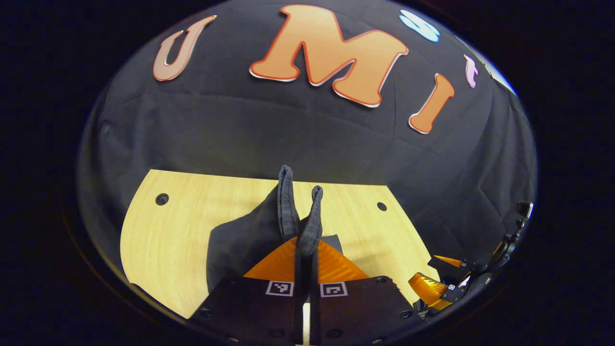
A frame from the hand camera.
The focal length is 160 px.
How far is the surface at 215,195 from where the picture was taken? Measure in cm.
About 46.0 cm.
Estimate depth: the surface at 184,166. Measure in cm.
About 46.0 cm.
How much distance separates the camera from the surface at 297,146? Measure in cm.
About 48.0 cm.
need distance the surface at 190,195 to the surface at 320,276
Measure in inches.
About 21.0 in.
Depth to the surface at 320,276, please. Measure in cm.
About 8.1 cm.
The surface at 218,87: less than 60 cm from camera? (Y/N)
Y.
